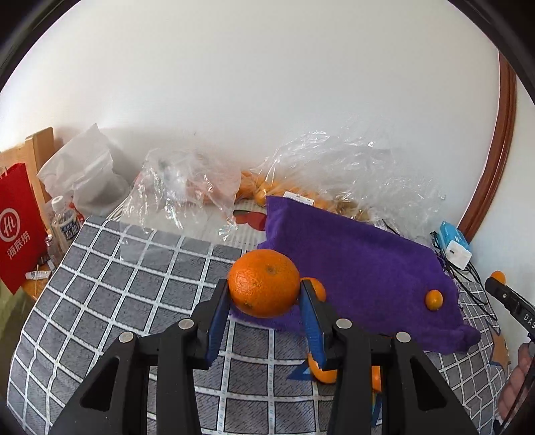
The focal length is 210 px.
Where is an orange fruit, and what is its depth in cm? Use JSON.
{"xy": [264, 283], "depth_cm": 10.1}
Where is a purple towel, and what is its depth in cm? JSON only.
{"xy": [376, 275], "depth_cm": 28.3}
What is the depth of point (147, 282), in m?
0.205
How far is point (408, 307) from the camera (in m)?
0.238
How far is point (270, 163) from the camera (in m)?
0.380
